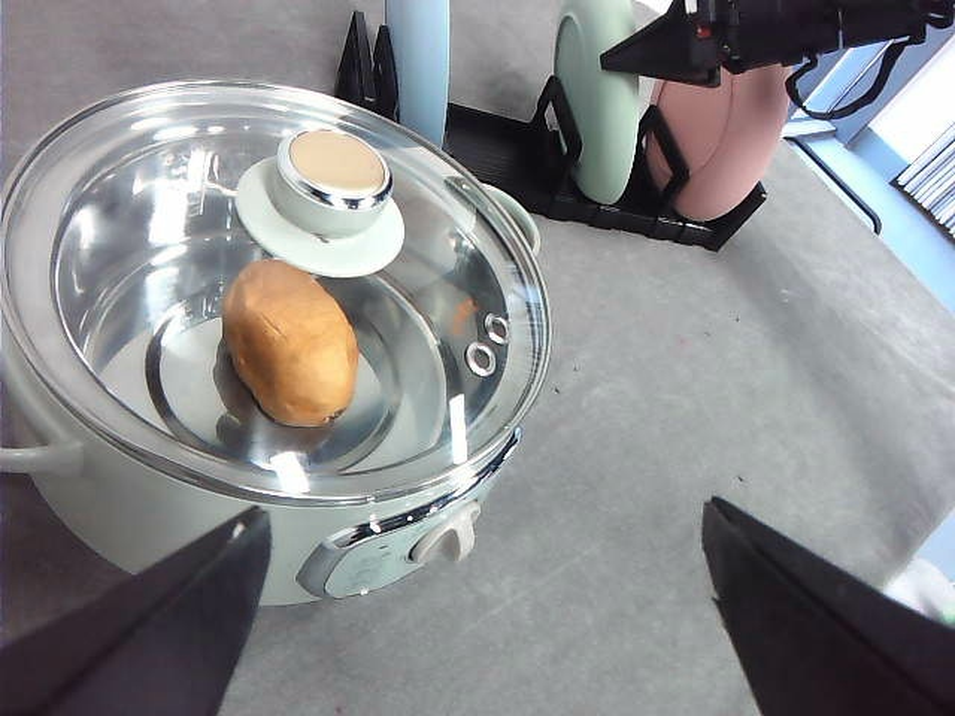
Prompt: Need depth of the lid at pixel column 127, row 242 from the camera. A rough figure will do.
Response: About 0.34 meters from the camera.

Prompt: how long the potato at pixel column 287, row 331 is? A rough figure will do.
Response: 0.09 meters, roughly.

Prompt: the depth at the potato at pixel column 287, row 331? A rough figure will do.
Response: The depth is 0.33 meters.

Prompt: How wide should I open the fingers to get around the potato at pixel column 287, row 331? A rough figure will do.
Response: The potato at pixel column 287, row 331: about 0.06 meters.

